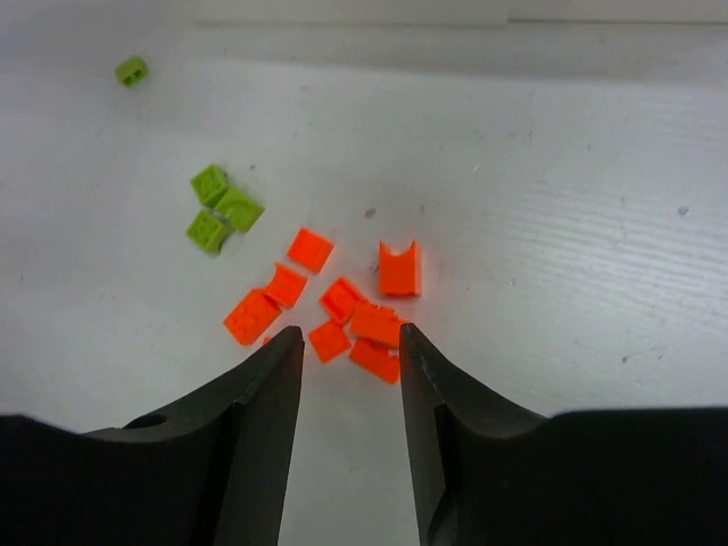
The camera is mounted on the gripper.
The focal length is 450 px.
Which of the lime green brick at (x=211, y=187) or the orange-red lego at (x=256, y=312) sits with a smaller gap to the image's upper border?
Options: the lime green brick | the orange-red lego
the lime green brick
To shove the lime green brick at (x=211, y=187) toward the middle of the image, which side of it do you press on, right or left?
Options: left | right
left
